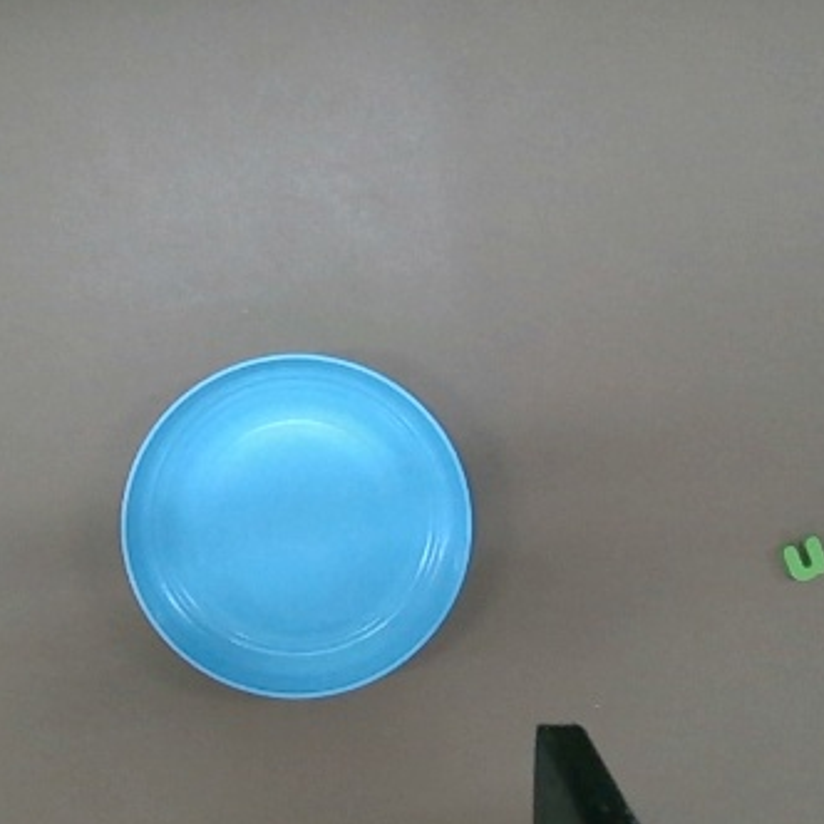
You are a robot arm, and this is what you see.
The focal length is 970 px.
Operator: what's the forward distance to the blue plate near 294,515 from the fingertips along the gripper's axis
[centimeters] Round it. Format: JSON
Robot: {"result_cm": 40}
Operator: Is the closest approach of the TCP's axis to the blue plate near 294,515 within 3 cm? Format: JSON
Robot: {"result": false}
